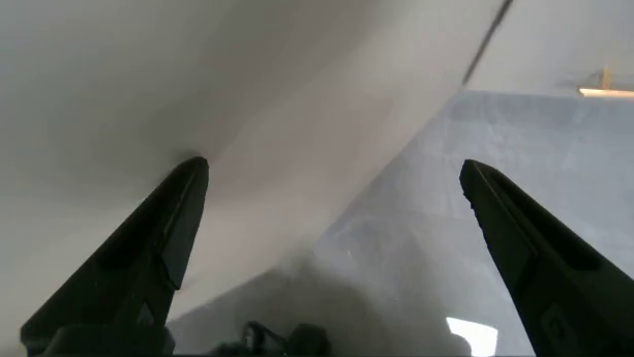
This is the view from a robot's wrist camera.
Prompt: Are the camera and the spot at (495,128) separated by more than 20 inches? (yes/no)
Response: Yes

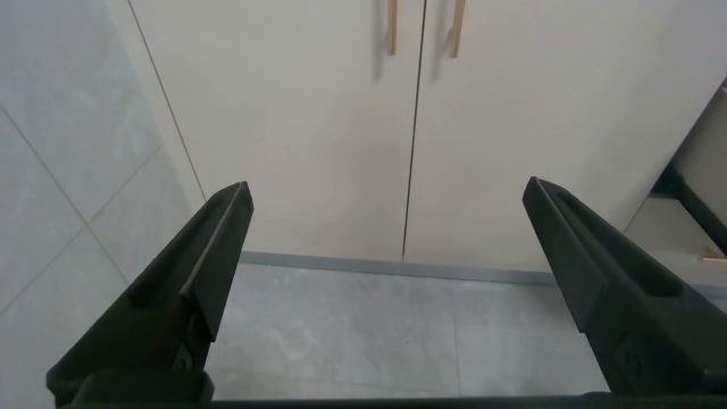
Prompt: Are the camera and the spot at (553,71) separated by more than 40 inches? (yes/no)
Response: No

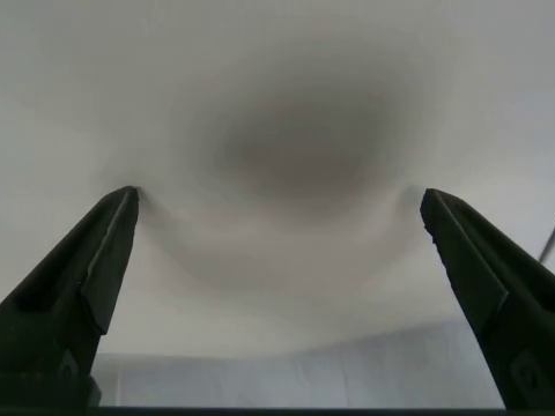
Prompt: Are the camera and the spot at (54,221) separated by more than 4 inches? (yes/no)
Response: Yes

